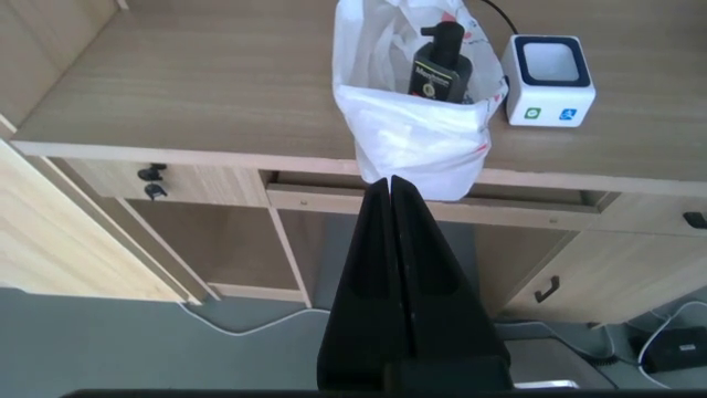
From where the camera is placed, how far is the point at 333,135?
0.455 metres

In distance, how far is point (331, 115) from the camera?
0.475 metres

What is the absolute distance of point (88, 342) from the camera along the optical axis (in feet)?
3.237

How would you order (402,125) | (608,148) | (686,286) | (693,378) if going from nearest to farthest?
(402,125)
(608,148)
(686,286)
(693,378)

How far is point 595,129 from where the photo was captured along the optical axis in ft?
1.542

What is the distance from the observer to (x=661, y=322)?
0.985 meters

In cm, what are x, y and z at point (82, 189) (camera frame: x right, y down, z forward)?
(-42.5, -2.5, 56.4)

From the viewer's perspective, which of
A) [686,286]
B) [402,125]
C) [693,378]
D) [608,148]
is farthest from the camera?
[693,378]

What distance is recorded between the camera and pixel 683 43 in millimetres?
574

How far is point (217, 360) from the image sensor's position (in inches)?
37.56

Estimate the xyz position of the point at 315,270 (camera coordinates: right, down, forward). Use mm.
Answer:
(-101, 181, 1009)

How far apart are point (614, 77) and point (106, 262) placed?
0.989 meters

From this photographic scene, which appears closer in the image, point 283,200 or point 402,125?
point 402,125

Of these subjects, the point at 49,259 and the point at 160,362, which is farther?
the point at 160,362

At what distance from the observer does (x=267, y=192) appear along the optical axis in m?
0.525

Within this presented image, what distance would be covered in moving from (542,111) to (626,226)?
9.54 inches

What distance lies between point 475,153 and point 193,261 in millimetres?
726

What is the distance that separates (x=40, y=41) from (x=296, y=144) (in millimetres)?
383

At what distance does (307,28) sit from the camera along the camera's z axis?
588 millimetres

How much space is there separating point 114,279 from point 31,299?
46.6 cm

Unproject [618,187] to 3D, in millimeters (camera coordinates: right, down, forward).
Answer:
(328, -22, 438)

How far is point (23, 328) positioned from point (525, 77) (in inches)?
53.89

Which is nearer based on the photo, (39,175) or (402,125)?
(402,125)
